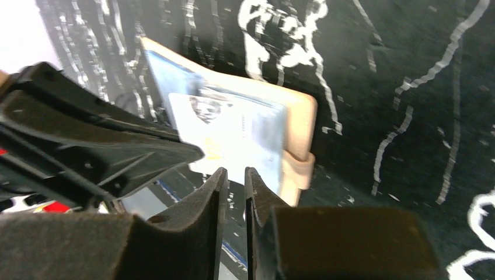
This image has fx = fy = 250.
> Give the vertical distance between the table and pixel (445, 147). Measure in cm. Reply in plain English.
Its height is 0.0 cm.
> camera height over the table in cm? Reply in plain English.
It's 11.8 cm up.
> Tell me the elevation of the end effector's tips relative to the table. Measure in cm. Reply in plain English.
The drop is 4.3 cm.
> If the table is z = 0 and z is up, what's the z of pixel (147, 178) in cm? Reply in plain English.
It's 6.5 cm up.
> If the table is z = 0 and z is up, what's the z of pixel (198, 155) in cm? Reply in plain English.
It's 3.3 cm up.
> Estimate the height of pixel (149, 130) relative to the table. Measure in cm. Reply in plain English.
It's 5.4 cm up.
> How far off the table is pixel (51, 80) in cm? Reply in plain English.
It's 9.2 cm up.
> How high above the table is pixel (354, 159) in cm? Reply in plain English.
It's 0.0 cm up.
